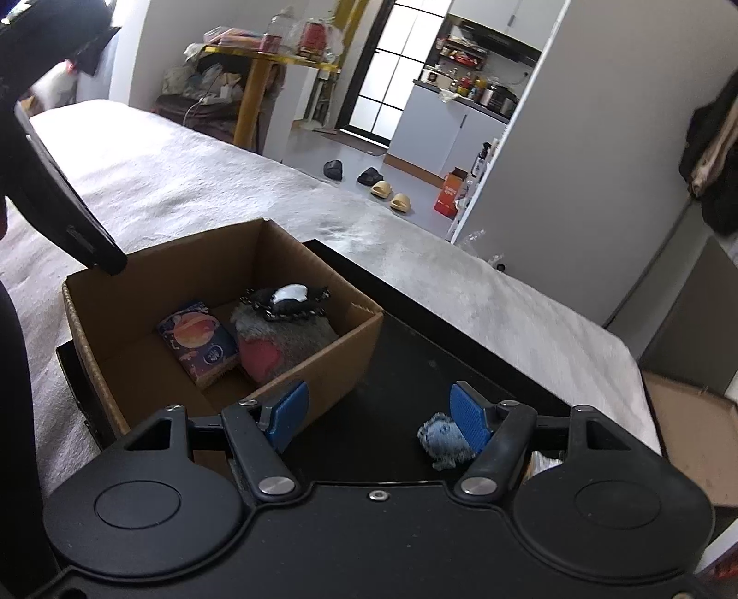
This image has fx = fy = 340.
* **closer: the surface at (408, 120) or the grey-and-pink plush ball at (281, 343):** grey-and-pink plush ball at (281, 343)
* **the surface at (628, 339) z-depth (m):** 1.25
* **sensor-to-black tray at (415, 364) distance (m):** 0.37
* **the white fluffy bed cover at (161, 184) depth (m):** 0.50
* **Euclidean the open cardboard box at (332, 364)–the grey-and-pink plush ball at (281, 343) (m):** 0.04
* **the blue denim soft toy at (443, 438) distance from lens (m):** 0.28
